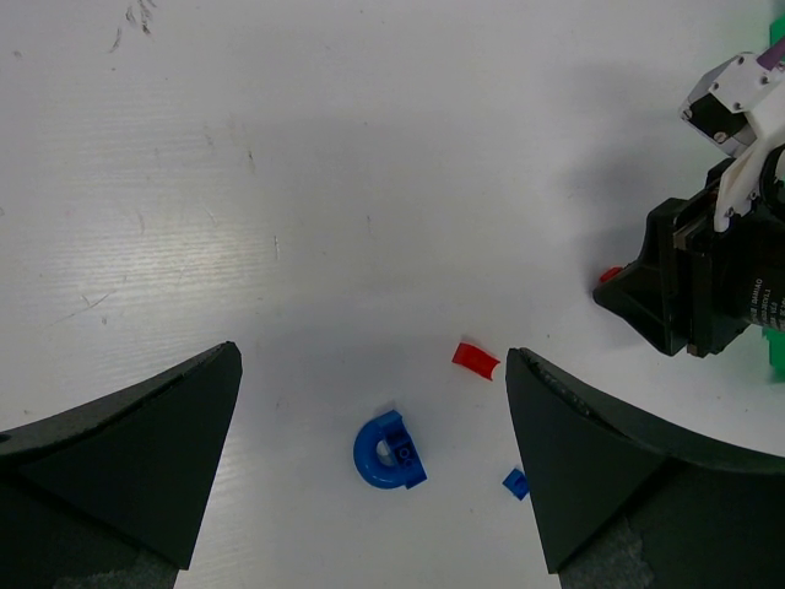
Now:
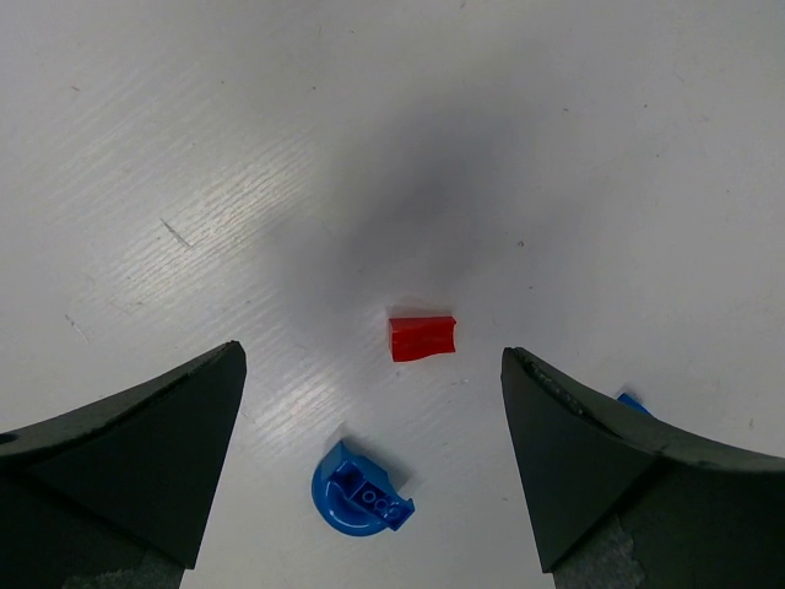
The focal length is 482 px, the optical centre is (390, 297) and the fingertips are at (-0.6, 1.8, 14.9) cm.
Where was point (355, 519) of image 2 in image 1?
[384, 474]
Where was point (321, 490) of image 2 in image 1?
[364, 450]
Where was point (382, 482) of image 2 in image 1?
[414, 446]
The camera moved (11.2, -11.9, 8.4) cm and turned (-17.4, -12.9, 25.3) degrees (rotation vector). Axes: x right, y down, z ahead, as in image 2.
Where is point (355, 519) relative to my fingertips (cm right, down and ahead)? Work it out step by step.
In image 1: (384, 474)
Lens distortion: small
Without the rotation = (384, 474) rotated by (17.4, 12.9, -25.3) degrees = (532, 290)
Shift in y = 290 - 519 = -229 px
Pixels from centre = 290 - 297 = -7 px
Depth = (focal length * move down - pixels from centre * move ahead) / shift = (482 * (-11.9) - (-7) * 8.4) / (-229) = (-5735.8 - (-58.8)) / (-229) = -5677 / (-229) = 24.8 cm
Right of the camera = (x - centre x) * depth / focal length = (355 - 390) * 24.8 / 482 = -1.8 cm
Down from the camera = (y - centre y) * depth / focal length = (519 - 297) * 24.8 / 482 = 11.4 cm
From the fingertips = (right, down, depth) - fingertips = (-1.8, 11.4, 24.8) - (-0.6, 1.8, 14.9) = (-1.2, 9.6, 9.9) cm
If I closed now, would that point be between the fingertips? no
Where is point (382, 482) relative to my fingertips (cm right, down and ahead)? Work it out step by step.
In image 1: (414, 446)
Lens distortion: small
Without the rotation = (414, 446) rotated by (17.4, 12.9, -25.3) degrees = (551, 254)
Shift in y = 254 - 482 = -228 px
Pixels from centre = 254 - 297 = -43 px
Depth = (focal length * move down - pixels from centre * move ahead) / shift = (482 * (-11.9) - (-43) * 8.4) / (-228) = (-5735.8 - (-361.2)) / (-228) = -5374.6 / (-228) = 23.6 cm
Right of the camera = (x - centre x) * depth / focal length = (382 - 390) * 23.6 / 482 = -0.4 cm
Down from the camera = (y - centre y) * depth / focal length = (482 - 297) * 23.6 / 482 = 9.1 cm
From the fingertips = (right, down, depth) - fingertips = (-0.4, 9.1, 23.6) - (-0.6, 1.8, 14.9) = (0.2, 7.3, 8.7) cm
If I closed now, would that point be between the fingertips? no
